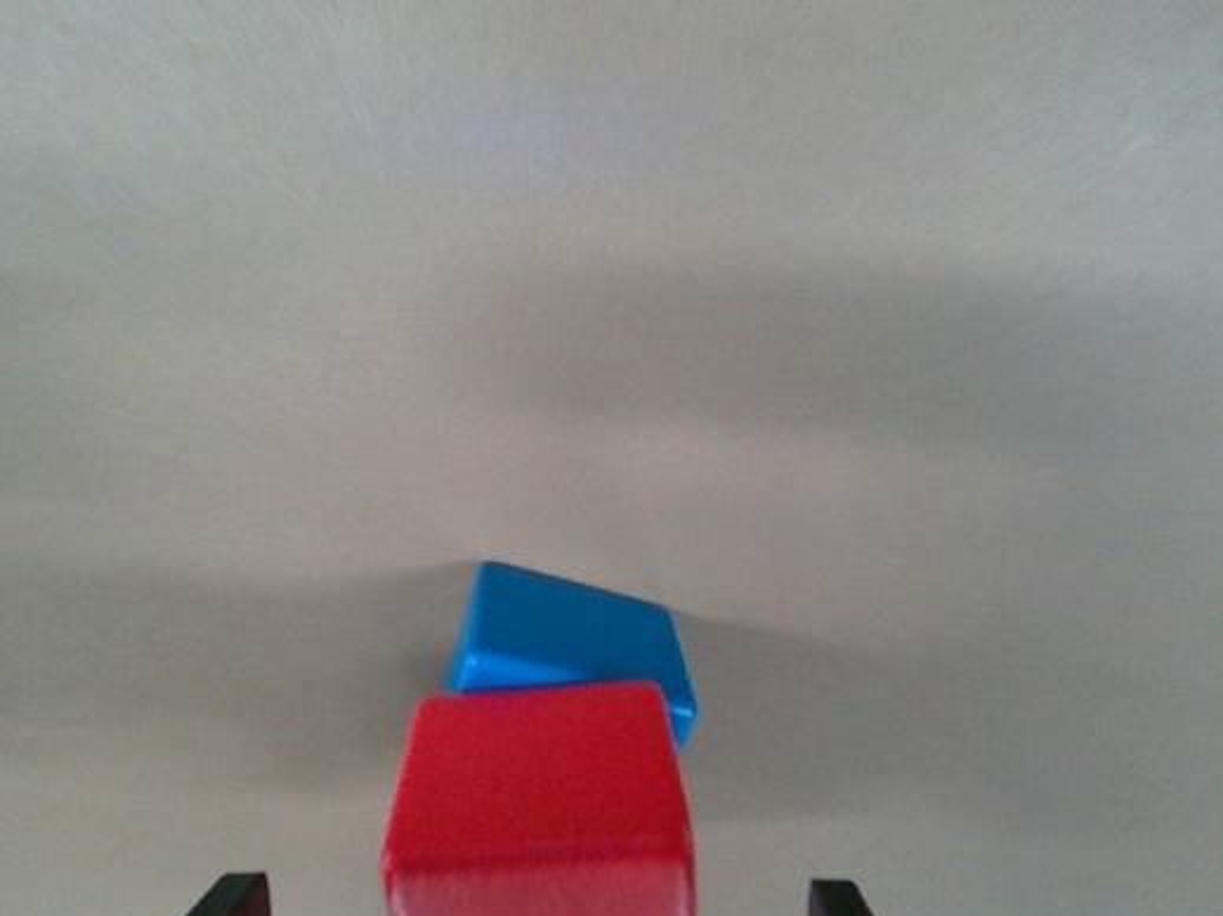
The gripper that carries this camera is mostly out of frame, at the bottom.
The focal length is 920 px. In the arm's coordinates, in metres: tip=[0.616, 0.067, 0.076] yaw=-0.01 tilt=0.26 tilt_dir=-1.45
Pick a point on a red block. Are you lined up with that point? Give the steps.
Red block: pixel (541, 898)
Spot straight below the gripper: (550, 902)
Error right in the image ≈ 0.000 m
Error up in the image ≈ 0.014 m
Image right, in the arm's axes = (cos(yaw), sin(yaw)) = (cos(-0.01), sin(-0.01)) = (1.000, -0.010)
Image up, in the arm's axes = (-sin(yaw), cos(yaw)) = (0.010, 1.000)
Move = error right × image right + error up × image up = 0.000 × (1.000, -0.010) + 0.014 × (0.010, 1.000) = (0.000, 0.014) m
New position = tip + move = (0.616, 0.067) + (0.000, 0.014) = (0.616, 0.081) m
Length of the move = √(0.000² + 0.014²) = 0.014 m
Lined up (within 0.02 m)? 0.014 < 0.02, so yes
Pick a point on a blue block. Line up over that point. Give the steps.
Blue block: pixel (563, 633)
Spot straight below the gripper: (550, 902)
Error right in the image ≈ 0.004 m
Error up in the image ≈ 0.029 m
Image right, in the arm's axes = (cos(yaw), sin(yaw)) = (cos(-0.01), sin(-0.01)) = (1.000, -0.010)
Image up, in the arm's axes = (-sin(yaw), cos(yaw)) = (0.010, 1.000)
Move = error right × image right + error up × image up = 0.004 × (1.000, -0.010) + 0.029 × (0.010, 1.000) = (0.004, 0.029) m
New position = tip + move = (0.616, 0.067) + (0.004, 0.029) = (0.620, 0.096) m
Length of the move = √(0.004² + 0.029²) = 0.029 m
Lined up before moving (within 0.02 m)? 0.029 ≥ 0.02, so no
